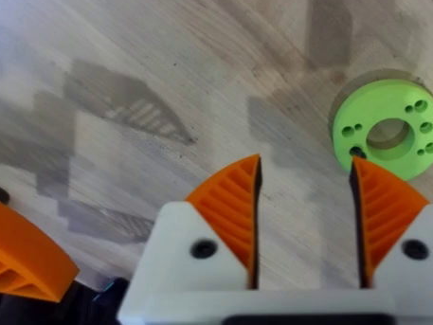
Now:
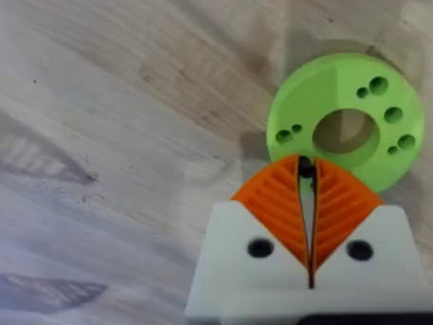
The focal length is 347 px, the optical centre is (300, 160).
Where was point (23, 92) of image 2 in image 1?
[163, 70]
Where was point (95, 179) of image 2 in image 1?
[194, 141]
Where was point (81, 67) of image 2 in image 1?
[211, 60]
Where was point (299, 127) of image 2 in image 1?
[360, 126]
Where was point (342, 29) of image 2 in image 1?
[400, 63]
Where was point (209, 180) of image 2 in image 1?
[279, 155]
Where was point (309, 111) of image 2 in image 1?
[369, 116]
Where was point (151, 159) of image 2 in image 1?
[241, 133]
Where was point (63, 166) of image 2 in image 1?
[173, 128]
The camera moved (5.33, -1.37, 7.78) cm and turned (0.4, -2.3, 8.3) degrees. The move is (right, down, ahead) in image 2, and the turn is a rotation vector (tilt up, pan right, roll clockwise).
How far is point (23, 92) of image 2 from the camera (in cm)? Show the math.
Same point in image 1: (163, 70)
Lens distortion: small
Without the rotation = (163, 70) rotated by (-0.4, 2.3, -8.3) degrees = (168, 93)
Disparity in x = 168 - 23 = 145 px
Pixels from centre = 168 - 300 = -132 px
Depth = (focal length · move right - pixels from centre · move ahead) / disparity = (347 · 5.33 - (-132) · 7.78) / 145 = (1849.51 - (-1026.96)) / 145 = 2876.47 / 145 = 19.8 cm
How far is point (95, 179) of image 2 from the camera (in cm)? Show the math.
Same point in image 1: (194, 141)
Lens distortion: small
Without the rotation = (194, 141) rotated by (-0.4, 2.3, -8.3) degrees = (208, 158)
Disparity in x = 208 - 95 = 113 px
Pixels from centre = 208 - 300 = -92 px
Depth = (focal length · move right - pixels from centre · move ahead) / disparity = (347 · 5.33 - (-92) · 7.78) / 113 = (1849.51 - (-715.76)) / 113 = 2565.27 / 113 = 22.7 cm
